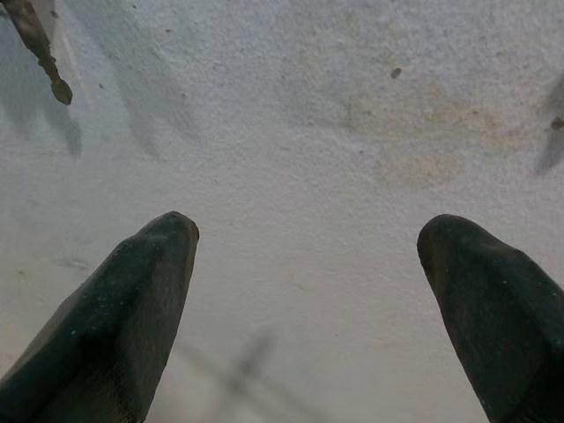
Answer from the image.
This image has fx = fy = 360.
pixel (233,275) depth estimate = 243 mm
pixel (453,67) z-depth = 127 mm
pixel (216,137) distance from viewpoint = 170 mm
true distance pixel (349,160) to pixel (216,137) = 63 mm
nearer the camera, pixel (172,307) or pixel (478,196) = pixel (172,307)
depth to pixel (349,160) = 163 mm
